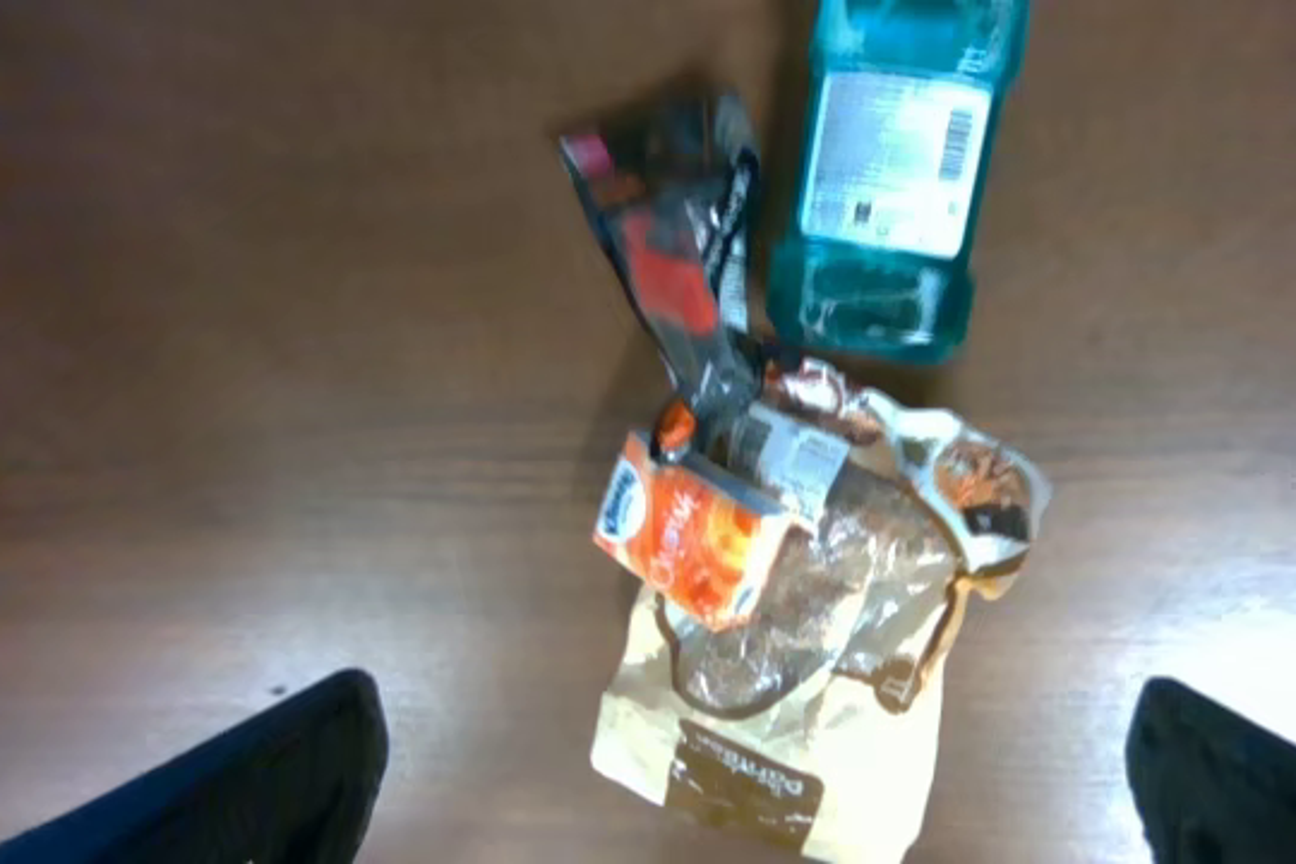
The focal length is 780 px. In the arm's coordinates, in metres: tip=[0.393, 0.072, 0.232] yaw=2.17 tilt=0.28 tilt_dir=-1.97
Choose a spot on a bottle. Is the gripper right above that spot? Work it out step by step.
Bottle: pixel (913, 58)
Where the gripper would land: (843, 412)
Error right in the picture ≈ 0.021 m
Error up in the picture ≈ 0.126 m
Picture right, in the arm's axes = (cos(yaw), sin(yaw)) = (cos(2.17), sin(2.17)) = (-0.564, 0.826)
Picture up, in the arm's axes = (-sin(yaw), cos(yaw)) = (-0.826, -0.564)
Move = error right × picture right + error up × picture up = 0.021 × (-0.564, 0.826) + 0.126 × (-0.826, -0.564) = (-0.116, -0.054) m
New position = tip + move = (0.393, 0.072) + (-0.116, -0.054) = (0.277, 0.018) m
Length of the move = √((-0.116)² + (-0.054)²) = 0.128 m
Lined up (within 0.02 m)? 0.128 ≥ 0.02, so no
